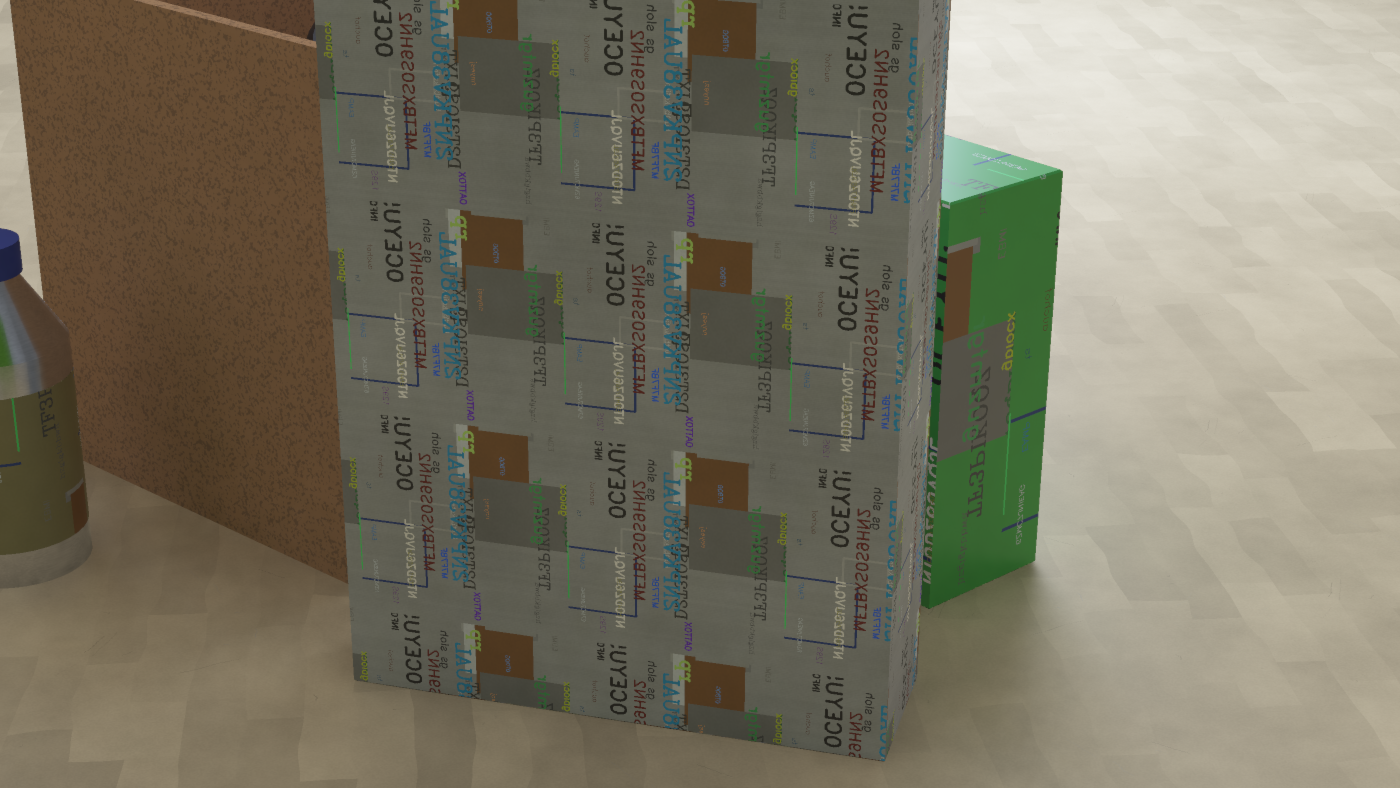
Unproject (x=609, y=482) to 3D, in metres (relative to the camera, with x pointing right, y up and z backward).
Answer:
(-0.031, -0.030, -0.798)

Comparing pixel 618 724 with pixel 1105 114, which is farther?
pixel 1105 114

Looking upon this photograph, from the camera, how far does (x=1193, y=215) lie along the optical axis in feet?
4.462

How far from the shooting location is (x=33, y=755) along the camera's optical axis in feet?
2.665

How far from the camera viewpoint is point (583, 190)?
0.759m

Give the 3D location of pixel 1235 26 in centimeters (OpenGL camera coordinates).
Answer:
(40.9, 28.1, -177.3)

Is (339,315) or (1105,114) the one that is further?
(1105,114)

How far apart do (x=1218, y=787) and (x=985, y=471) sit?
167 mm

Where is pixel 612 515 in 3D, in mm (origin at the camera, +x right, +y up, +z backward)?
(-30, -42, -803)

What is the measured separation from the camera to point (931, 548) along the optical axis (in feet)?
2.964

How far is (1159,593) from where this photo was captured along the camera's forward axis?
3.046 ft

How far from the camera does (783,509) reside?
784mm

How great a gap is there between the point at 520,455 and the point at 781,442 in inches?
3.71

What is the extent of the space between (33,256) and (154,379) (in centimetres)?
33.9

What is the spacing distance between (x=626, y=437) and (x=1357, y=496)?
0.384 metres

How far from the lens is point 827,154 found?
0.732 metres

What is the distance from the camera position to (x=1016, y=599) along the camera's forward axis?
0.923m

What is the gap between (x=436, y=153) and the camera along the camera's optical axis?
0.768 meters

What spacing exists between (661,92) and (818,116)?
0.051 meters

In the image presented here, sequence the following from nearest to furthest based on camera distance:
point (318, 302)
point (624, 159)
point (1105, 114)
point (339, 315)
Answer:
point (624, 159)
point (339, 315)
point (318, 302)
point (1105, 114)

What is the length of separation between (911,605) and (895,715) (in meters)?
0.040

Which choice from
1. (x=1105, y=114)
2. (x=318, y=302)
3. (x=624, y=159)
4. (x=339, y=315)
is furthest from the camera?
(x=1105, y=114)

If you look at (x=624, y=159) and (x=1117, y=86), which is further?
(x=1117, y=86)
